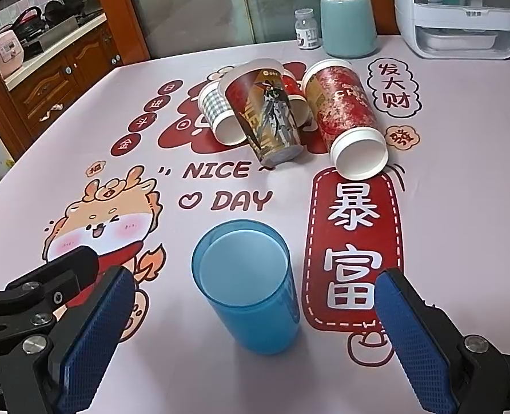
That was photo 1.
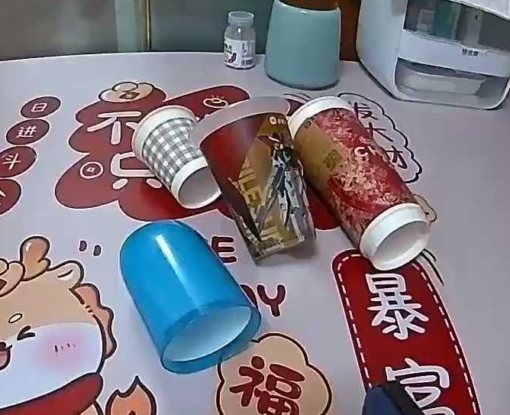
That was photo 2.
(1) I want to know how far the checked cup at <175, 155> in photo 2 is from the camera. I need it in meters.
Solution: 0.421 meters.
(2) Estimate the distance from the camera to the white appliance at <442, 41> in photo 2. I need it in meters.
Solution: 0.630 meters.
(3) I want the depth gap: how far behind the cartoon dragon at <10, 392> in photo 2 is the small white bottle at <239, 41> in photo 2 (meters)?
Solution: 0.425 meters.
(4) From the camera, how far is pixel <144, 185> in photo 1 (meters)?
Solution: 0.475 meters.
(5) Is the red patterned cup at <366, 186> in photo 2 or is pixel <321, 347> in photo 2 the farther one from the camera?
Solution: The red patterned cup at <366, 186> in photo 2.
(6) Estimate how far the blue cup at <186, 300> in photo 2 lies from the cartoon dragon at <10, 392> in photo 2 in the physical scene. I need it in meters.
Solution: 0.141 meters.
